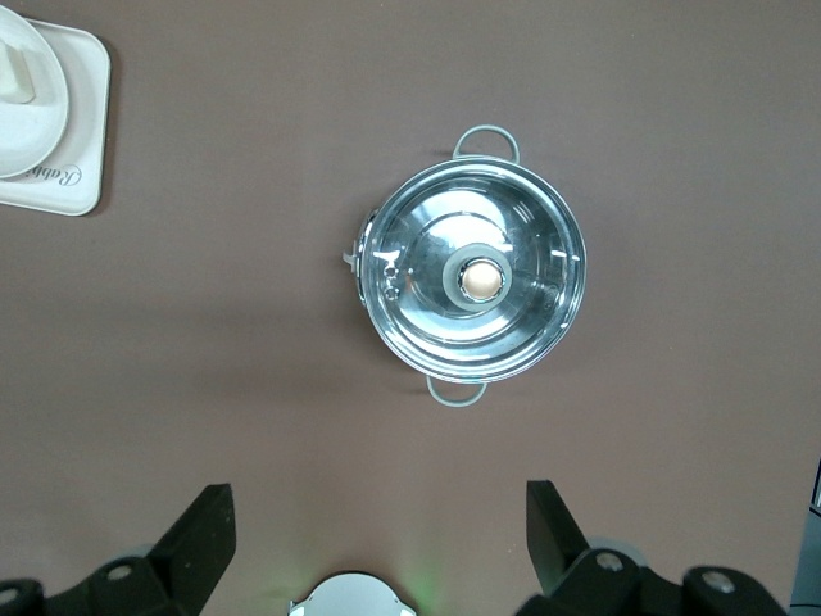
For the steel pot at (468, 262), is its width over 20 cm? yes
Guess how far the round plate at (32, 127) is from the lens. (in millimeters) 608 mm
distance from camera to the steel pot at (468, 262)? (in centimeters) 48.3 cm
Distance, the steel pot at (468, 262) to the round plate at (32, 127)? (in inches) 22.4 in
